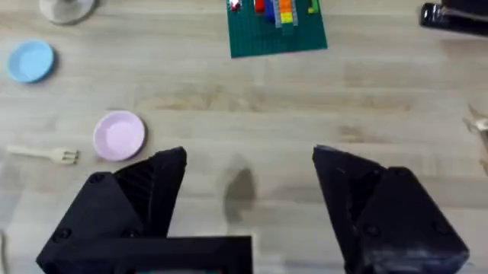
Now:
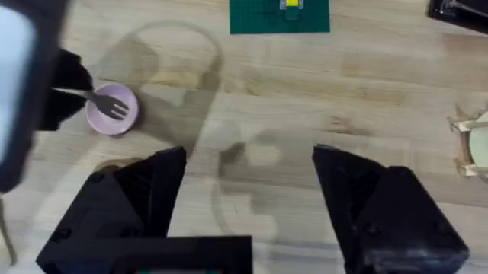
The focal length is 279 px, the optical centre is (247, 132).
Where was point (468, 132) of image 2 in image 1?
[486, 131]
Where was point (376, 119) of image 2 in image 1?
[387, 126]
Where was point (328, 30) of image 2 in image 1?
[326, 46]
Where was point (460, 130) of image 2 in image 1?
[479, 129]
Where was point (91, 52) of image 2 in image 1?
[100, 84]
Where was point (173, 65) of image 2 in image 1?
[178, 90]
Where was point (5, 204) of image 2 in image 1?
[8, 240]
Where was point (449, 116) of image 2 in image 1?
[464, 117]
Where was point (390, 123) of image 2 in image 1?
[403, 129]
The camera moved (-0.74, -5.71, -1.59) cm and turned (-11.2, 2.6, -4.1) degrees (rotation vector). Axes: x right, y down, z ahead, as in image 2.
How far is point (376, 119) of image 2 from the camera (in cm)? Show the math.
Match in image 1: (387, 126)
Lens distortion: small
Without the rotation = (387, 126) rotated by (11.2, -2.6, 4.1) degrees = (376, 81)
Shift in y = 81 − 119 = -38 px
Pixels from centre = 81 − 132 = -51 px
Depth = (focal length × move down − pixels from centre × move ahead) / shift = (279 × (-5.71) − (-51) × (-1.59)) / (-38) = (-1593.09 − 81.09) / (-38) = -1674.18 / (-38) = 44.1 cm
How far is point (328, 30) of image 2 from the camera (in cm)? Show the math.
Match in image 1: (326, 46)
Lens distortion: small
Without the rotation = (326, 46) rotated by (11.2, -2.6, 4.1) degrees = (327, -11)
Shift in y = -11 − 30 = -41 px
Pixels from centre = -11 − 132 = -143 px
Depth = (focal length × move down − pixels from centre × move ahead) / shift = (279 × (-5.71) − (-143) × (-1.59)) / (-41) = (-1593.09 − 227.37) / (-41) = -1820.46 / (-41) = 44.4 cm
